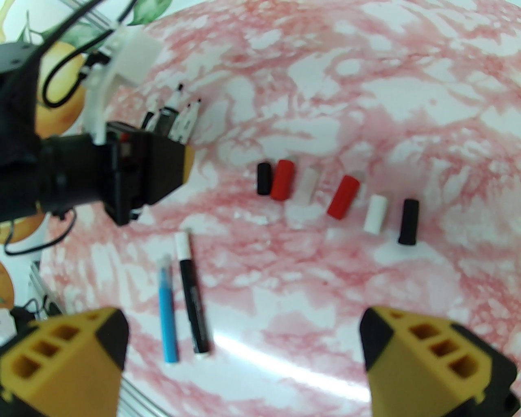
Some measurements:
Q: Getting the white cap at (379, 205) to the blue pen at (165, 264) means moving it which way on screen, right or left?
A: Left.
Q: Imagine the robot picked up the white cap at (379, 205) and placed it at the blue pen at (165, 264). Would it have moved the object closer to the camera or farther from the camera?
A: Farther.
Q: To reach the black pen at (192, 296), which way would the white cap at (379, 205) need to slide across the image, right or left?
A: Left.
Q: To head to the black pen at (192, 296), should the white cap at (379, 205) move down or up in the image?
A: Down.
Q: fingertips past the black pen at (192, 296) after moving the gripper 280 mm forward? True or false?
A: True.
